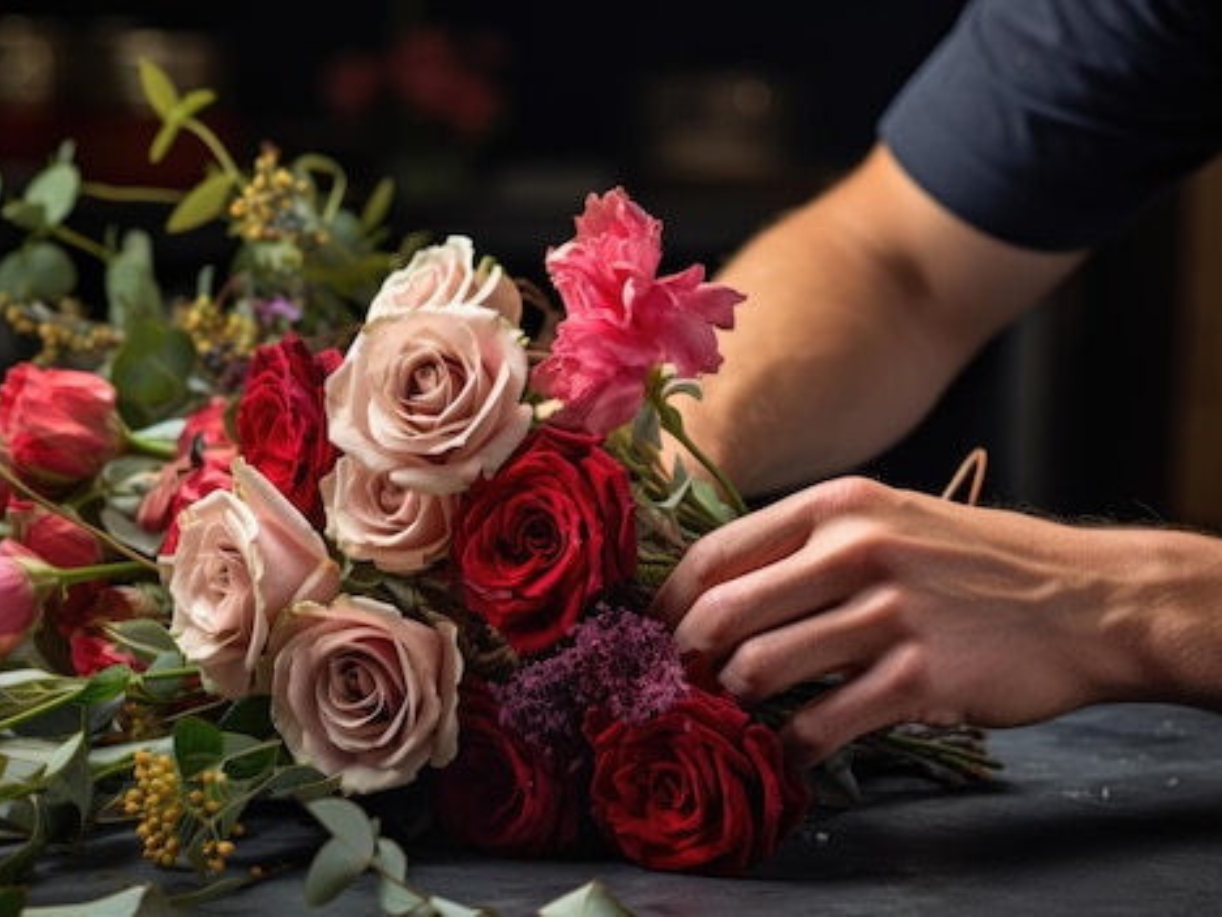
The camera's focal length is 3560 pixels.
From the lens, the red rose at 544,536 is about 113.0 cm away.
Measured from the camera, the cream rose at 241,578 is 112.4 cm away.
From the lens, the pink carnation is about 113.6 cm away.
